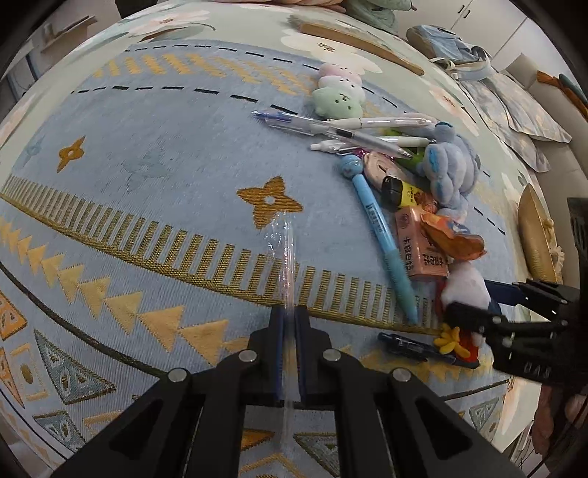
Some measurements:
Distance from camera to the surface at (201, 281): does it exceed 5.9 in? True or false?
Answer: false
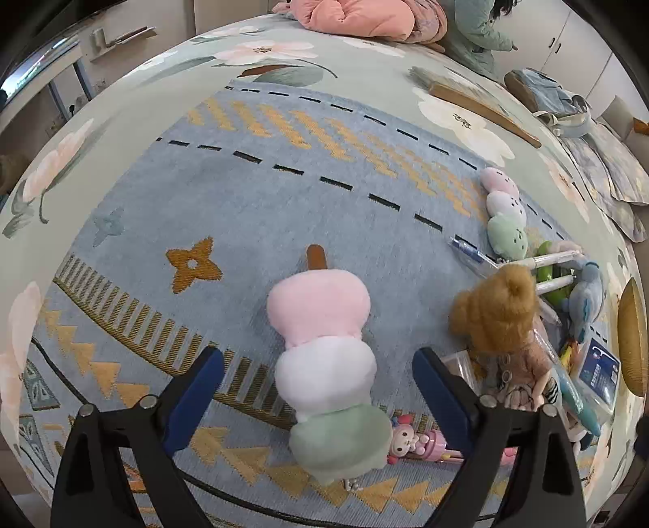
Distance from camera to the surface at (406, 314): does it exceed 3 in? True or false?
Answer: true
